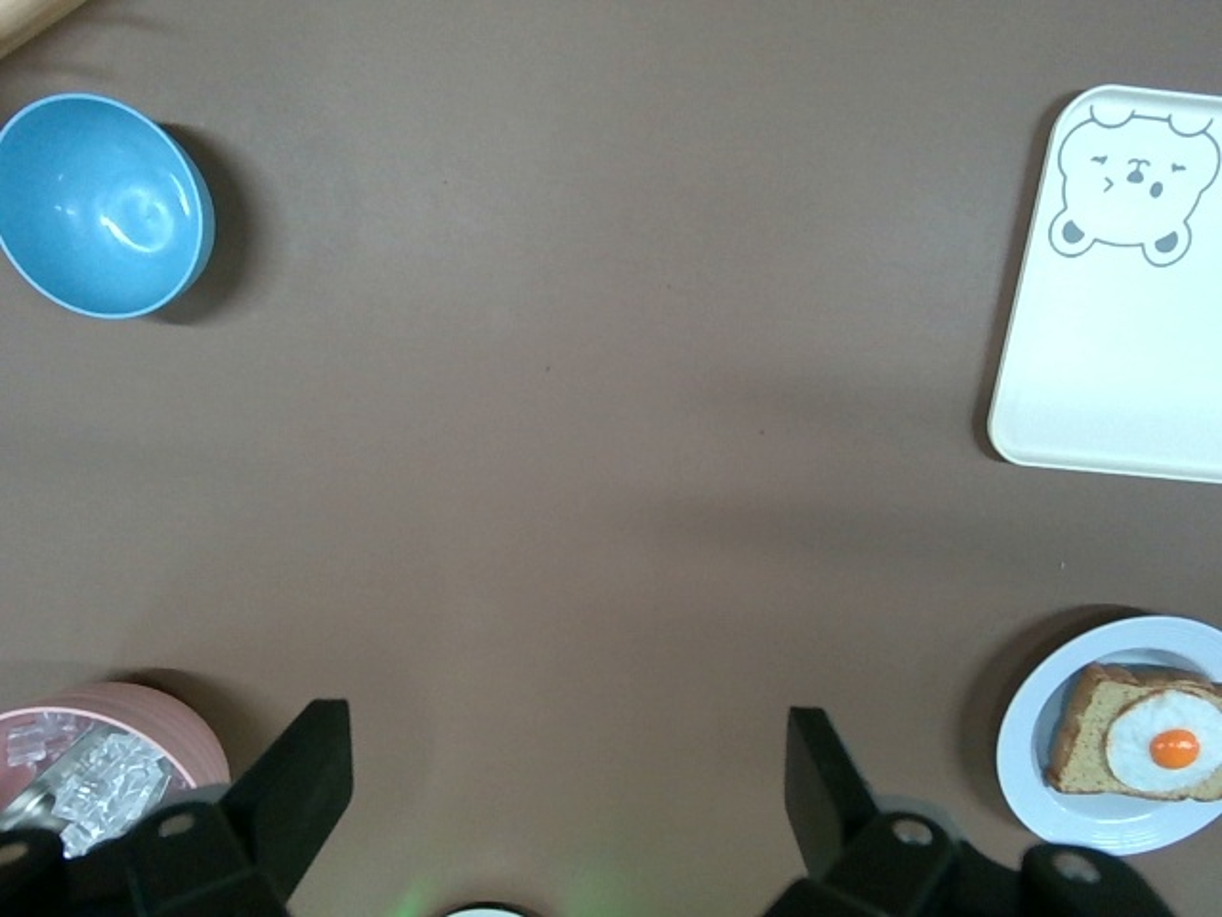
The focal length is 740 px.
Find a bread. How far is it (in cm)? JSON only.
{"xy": [1110, 688], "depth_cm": 56.5}
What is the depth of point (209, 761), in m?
0.56
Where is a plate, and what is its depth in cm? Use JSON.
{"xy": [1110, 381], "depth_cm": 55.4}
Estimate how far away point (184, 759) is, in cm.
52.5
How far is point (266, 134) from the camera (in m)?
0.50
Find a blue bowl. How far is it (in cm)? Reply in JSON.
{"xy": [107, 224], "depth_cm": 50.4}
